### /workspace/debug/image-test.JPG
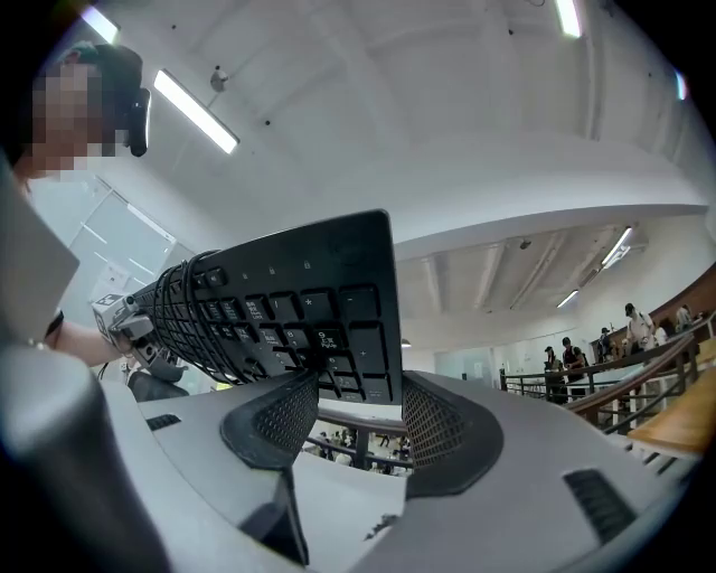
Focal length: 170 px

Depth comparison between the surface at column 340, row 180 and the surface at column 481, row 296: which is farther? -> The surface at column 481, row 296.
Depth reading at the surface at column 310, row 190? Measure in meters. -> 2.12 metres.
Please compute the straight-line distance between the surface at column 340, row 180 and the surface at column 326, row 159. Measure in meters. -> 0.33 metres.
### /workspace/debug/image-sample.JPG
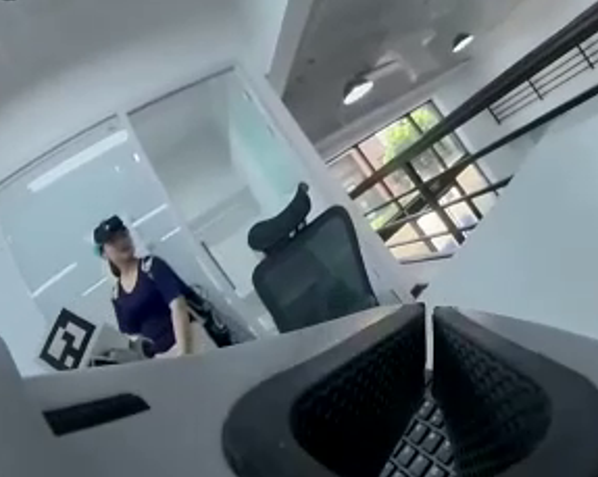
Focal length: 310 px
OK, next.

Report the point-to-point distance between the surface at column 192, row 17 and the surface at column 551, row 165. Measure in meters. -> 2.76 metres.
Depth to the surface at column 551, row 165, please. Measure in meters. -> 0.48 metres.
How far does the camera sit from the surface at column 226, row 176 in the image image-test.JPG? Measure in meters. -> 1.81 metres.
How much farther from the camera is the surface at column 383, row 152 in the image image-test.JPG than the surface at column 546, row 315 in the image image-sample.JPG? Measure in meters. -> 1.45 metres.
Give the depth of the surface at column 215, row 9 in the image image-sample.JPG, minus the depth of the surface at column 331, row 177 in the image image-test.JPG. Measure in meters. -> 0.30 metres.
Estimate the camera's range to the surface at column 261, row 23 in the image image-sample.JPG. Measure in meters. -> 1.96 metres.
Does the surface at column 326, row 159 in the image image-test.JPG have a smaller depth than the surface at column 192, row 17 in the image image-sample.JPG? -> Yes.
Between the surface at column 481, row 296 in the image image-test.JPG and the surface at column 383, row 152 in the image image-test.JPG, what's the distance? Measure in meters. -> 5.16 metres.
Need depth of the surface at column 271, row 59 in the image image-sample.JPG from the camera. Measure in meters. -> 2.09 metres.
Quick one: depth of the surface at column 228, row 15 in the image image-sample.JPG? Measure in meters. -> 2.27 metres.
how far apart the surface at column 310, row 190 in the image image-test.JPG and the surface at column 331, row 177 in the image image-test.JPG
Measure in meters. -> 0.37 metres.
